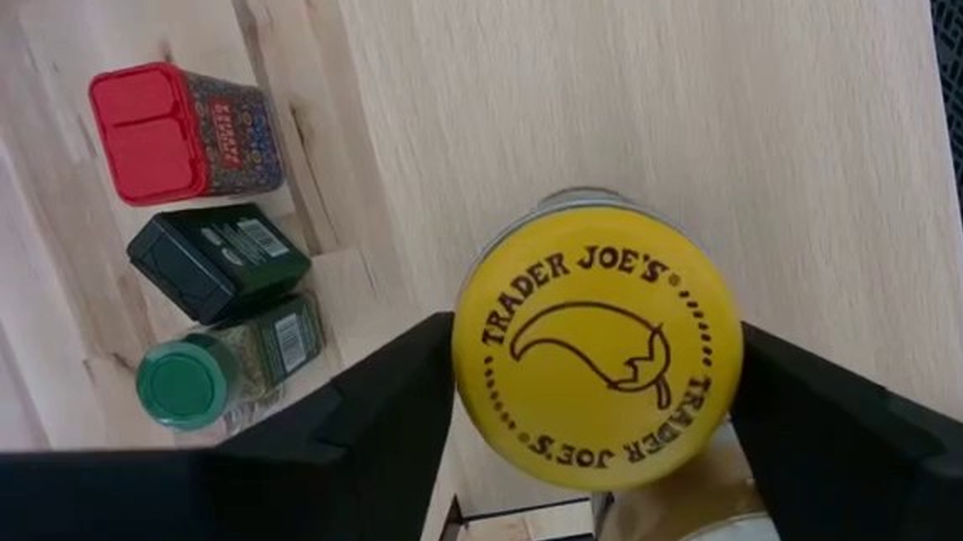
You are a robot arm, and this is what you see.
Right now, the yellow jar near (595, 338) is 24mm from the gripper tips.
